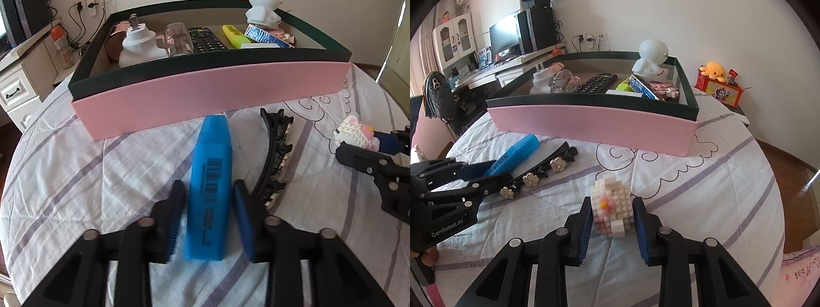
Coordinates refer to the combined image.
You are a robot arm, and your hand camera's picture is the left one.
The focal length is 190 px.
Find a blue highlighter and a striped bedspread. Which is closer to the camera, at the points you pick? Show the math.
Blue highlighter: at (210, 181), depth ≈ 10.8 cm
Striped bedspread: at (67, 156), depth ≈ 13.1 cm
Compare the depths: 10.8 < 13.1
Closer: blue highlighter
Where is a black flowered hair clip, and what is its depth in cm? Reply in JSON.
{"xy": [276, 150], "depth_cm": 13.1}
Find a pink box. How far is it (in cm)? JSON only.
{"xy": [212, 89], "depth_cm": 14.4}
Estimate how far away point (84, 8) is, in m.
0.775
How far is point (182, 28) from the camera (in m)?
0.180
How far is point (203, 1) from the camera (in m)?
0.273
